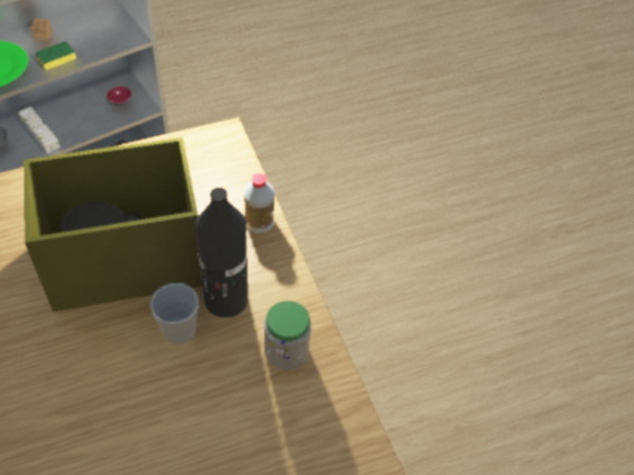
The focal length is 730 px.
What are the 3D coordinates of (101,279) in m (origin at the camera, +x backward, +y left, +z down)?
(-1.352, 0.403, 0.079)

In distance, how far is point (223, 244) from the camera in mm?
1226

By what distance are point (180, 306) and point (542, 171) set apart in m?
1.775

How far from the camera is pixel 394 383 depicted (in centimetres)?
217.1

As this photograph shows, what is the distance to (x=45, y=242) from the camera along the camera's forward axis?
1233mm

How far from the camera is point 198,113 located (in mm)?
2838

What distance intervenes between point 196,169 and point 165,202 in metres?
0.157

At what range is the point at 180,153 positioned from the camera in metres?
1.417

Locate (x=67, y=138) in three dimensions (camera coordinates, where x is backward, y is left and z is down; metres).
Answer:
(-2.304, 0.801, -0.317)

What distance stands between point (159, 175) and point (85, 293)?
272mm

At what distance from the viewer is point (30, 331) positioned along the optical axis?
136.3 cm

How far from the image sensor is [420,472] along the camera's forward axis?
2.013 metres

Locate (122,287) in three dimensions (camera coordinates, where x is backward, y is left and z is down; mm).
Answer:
(-1386, 372, 95)

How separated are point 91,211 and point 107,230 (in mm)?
177

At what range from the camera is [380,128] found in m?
2.837

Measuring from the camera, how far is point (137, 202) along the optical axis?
58.78 inches

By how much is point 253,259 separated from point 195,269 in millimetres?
143
